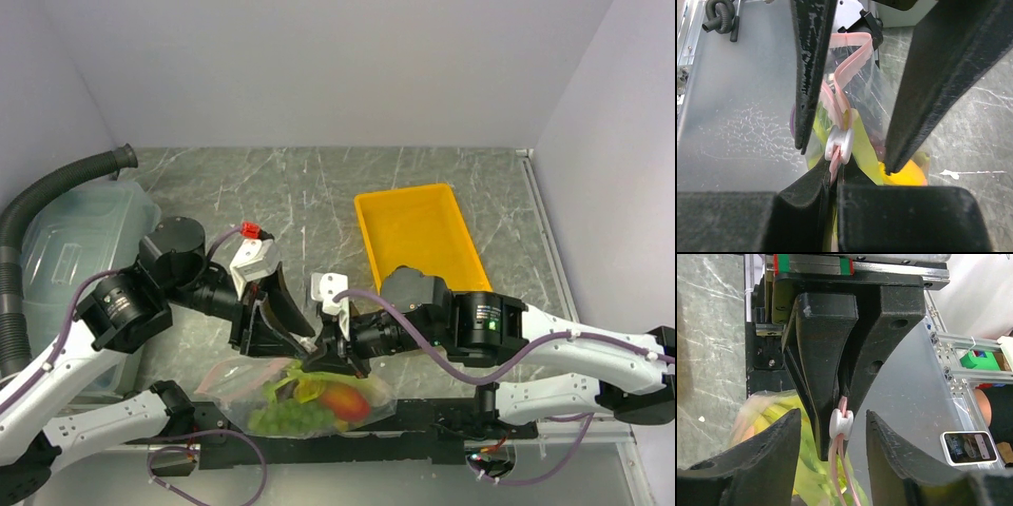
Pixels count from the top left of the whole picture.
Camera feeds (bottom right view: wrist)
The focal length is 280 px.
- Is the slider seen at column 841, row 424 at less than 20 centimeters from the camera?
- yes
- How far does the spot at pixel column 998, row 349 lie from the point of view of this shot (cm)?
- 88.9 centimeters
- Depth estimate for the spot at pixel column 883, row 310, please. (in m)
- 0.105 meters
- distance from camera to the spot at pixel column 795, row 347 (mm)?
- 162 millimeters
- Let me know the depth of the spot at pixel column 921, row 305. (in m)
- 0.111 meters
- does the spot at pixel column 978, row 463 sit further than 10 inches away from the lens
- yes
